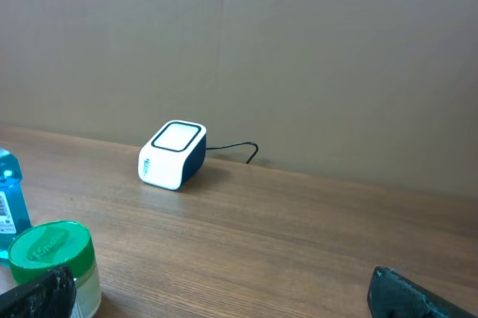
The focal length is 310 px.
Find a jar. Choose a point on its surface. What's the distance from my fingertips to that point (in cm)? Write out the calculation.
Where the fingertips would meet: pixel (221, 280), depth ≈ 9.5 cm
Jar: pixel (54, 245), depth ≈ 26.4 cm
Forward = object depth - fingertip depth = 26.4 - 9.5 = 16.9 cm
Right of the fingertips ≈ -14.6 cm
Down from the fingertips ≈ 3.2 cm
Distance = √(forward² + right² + down²) = √(16.9² + (-14.6)² + 3.2²) = 22.6 cm
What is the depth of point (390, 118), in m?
0.559
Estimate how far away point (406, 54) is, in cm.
51.3
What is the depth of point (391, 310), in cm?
8.2
